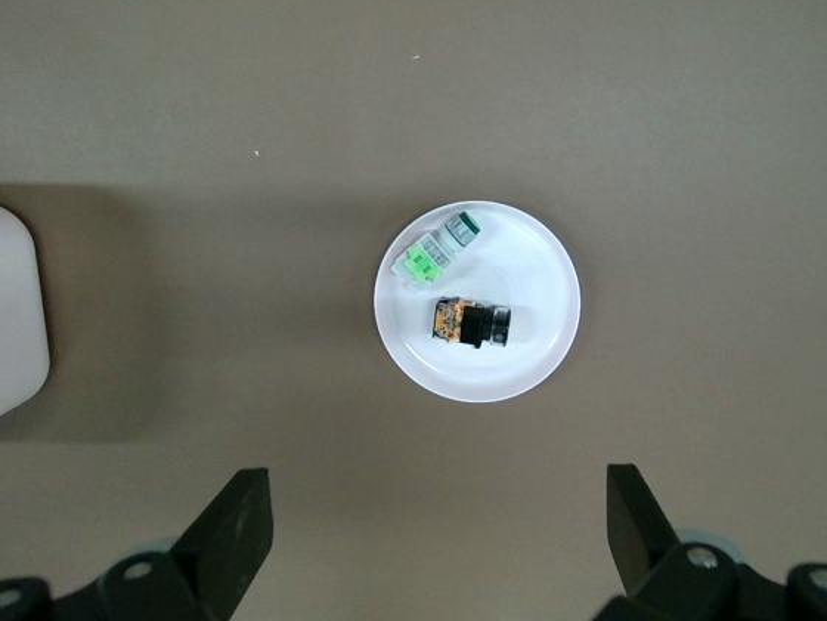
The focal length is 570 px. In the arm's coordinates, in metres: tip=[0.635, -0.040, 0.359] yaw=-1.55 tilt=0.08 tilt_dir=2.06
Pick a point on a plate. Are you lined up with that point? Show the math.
Plate: pixel (517, 266)
Spot straight below the gripper: (490, 273)
Error right in the image ≈ 0.024 m
Error up in the image ≈ 0.006 m
Image right, in the arm's axes = (cos(yaw), sin(yaw)) = (cos(-1.55), sin(-1.55)) = (0.021, -1.000)
Image up, in the arm's axes = (-sin(yaw), cos(yaw)) = (1.000, 0.021)
Move = error right × image right + error up × image up = 0.024 × (0.021, -1.000) + 0.006 × (1.000, 0.021) = (0.007, -0.024) m
Target = tip + move = (0.635, -0.040) + (0.007, -0.024) = (0.642, -0.064) m
Length of the move = √(0.007² + (-0.024)²) = 0.025 m
Lined up (within 0.02 m)? 0.025 ≥ 0.02, so no
